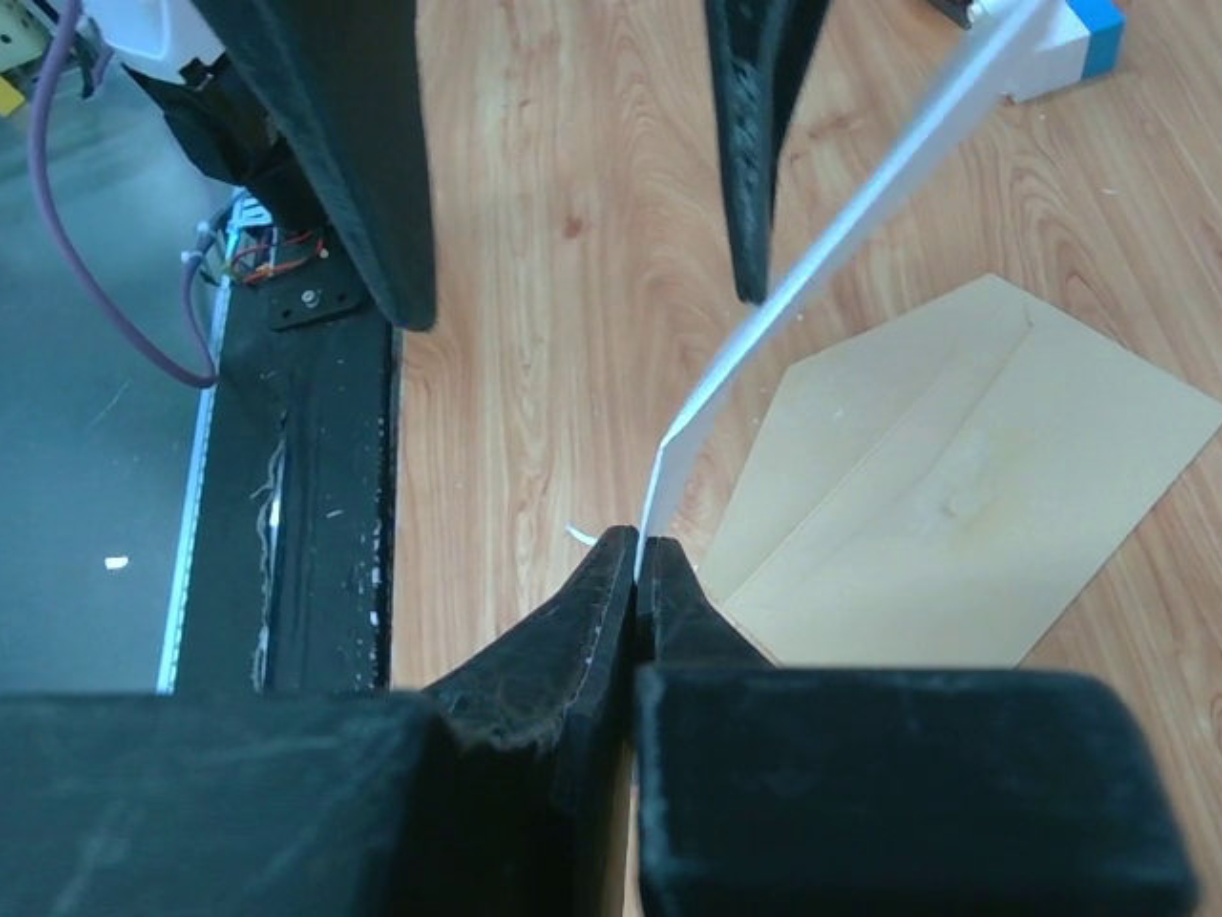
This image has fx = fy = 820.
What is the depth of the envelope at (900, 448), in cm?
38.5
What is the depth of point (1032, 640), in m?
0.342
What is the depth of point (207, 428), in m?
0.508
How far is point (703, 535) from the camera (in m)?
0.399
